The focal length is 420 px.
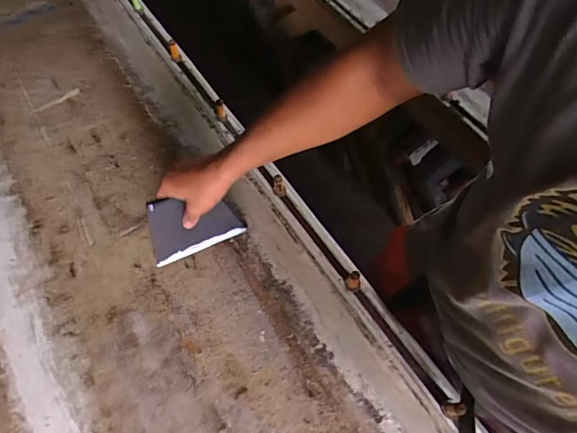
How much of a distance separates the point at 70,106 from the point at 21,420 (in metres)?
0.555

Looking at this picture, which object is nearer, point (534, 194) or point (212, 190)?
point (534, 194)

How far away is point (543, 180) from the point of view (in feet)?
0.923

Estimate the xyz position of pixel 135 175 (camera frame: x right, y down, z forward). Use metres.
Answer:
(-0.272, -0.073, 0.732)

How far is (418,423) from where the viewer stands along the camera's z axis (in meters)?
0.559

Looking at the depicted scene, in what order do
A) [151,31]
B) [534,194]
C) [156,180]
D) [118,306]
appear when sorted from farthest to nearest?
[151,31] > [156,180] > [118,306] > [534,194]

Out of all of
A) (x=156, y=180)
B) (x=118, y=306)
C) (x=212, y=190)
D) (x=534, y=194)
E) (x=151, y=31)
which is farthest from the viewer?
(x=151, y=31)

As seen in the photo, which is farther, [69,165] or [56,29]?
[56,29]

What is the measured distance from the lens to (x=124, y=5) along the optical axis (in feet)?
2.940

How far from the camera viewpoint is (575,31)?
228 millimetres

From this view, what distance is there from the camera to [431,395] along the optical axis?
0.539 metres

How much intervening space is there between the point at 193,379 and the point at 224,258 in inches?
7.12

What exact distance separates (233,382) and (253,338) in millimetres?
65

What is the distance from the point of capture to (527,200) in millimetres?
295

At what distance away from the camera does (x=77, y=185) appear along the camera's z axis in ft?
2.396

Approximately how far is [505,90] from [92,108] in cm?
74.6

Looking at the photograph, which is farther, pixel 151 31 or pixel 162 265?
pixel 151 31

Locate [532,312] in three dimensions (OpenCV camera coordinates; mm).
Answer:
(198, 77, 361)

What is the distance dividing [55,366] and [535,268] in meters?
0.615

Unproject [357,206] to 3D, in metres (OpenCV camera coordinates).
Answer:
(0.249, -0.037, 1.560)

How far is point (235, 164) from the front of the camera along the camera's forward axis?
54.1cm

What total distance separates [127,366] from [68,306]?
13.7cm

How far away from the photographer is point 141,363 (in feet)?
1.980
